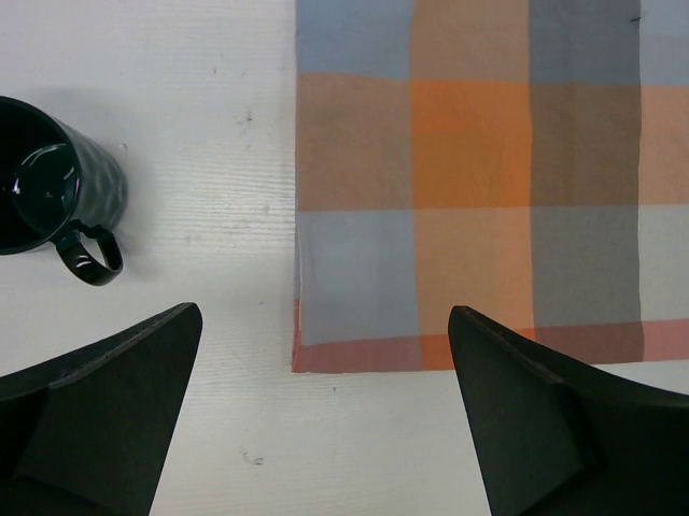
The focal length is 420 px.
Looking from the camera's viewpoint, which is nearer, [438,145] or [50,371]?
[50,371]

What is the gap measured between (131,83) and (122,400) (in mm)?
296

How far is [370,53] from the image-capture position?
333 mm

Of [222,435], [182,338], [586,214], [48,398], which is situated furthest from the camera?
[586,214]

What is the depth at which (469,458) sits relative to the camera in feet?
1.185

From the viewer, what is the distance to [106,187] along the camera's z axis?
0.275 m

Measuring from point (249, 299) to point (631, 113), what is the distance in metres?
0.364

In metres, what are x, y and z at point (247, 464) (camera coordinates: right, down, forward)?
(-0.076, 0.163, 0.339)

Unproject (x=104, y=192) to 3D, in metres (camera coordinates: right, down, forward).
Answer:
(-0.154, -0.047, 0.273)

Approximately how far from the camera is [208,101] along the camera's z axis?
12.70 inches

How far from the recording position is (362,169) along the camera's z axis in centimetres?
33.6

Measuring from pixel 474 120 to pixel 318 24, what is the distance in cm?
14.7

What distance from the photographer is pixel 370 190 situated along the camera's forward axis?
33.8cm

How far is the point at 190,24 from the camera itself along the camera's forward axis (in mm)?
318

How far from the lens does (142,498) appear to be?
0.352ft

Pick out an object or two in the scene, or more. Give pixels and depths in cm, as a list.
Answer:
- dark green mug (48, 183): 30.5 cm

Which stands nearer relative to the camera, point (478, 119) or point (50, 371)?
point (50, 371)

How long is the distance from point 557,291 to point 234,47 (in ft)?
1.092
